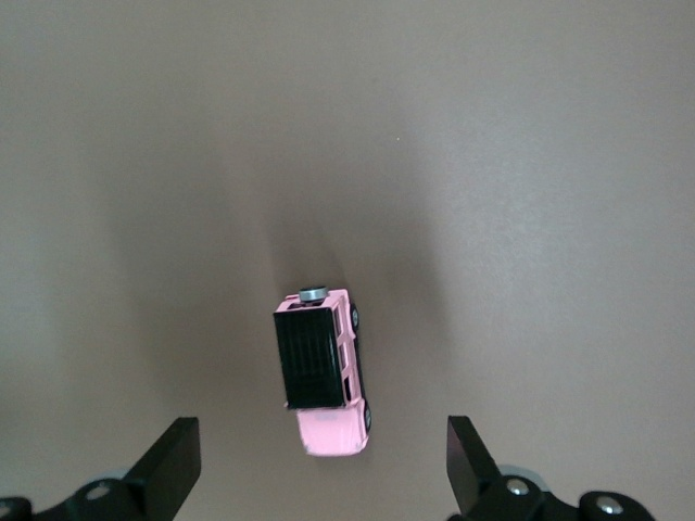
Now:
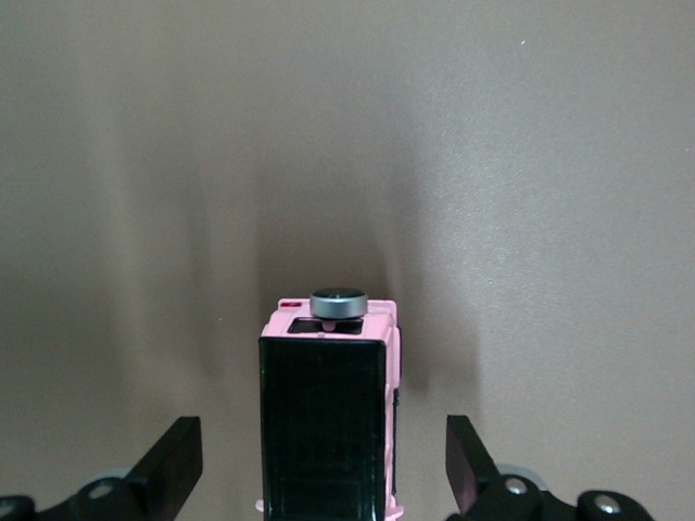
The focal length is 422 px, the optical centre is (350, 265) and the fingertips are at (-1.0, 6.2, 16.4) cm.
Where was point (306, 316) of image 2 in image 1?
[297, 301]
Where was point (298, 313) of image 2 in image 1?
[294, 301]
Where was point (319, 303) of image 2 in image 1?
[302, 293]
